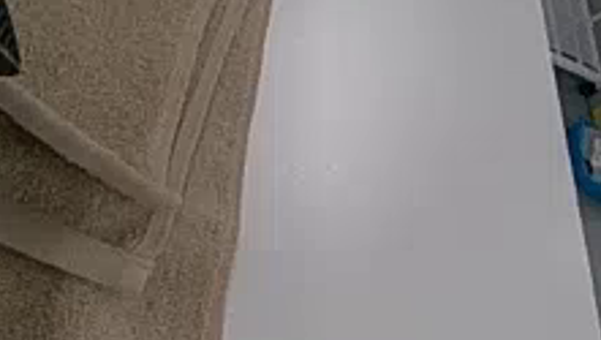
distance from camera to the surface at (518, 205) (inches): 16
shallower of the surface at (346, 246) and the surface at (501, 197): surface at (346, 246)
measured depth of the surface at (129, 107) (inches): 10
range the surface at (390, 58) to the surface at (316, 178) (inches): 4
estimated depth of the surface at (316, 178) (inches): 13
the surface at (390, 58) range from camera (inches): 15
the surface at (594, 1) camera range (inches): 92
